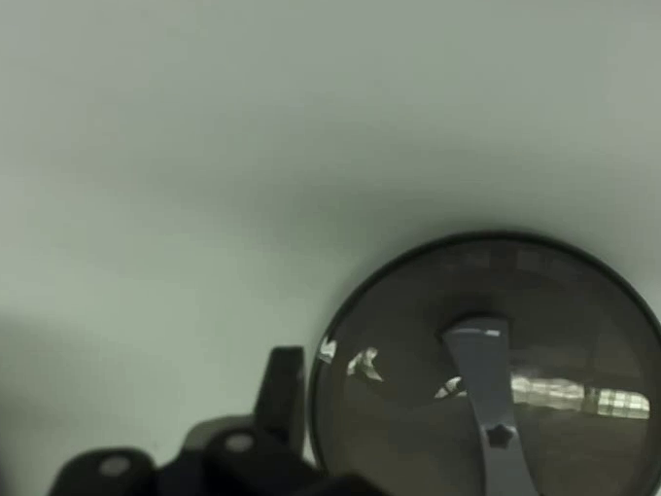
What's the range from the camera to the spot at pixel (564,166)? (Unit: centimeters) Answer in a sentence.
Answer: I'd estimate 20.7 cm.
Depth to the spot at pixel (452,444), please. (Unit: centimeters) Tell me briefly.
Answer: 21.9 cm, roughly.
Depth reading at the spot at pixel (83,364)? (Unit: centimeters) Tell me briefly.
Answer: Around 22.9 cm.
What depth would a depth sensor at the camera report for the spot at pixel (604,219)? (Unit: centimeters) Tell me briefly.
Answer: About 20.8 cm.
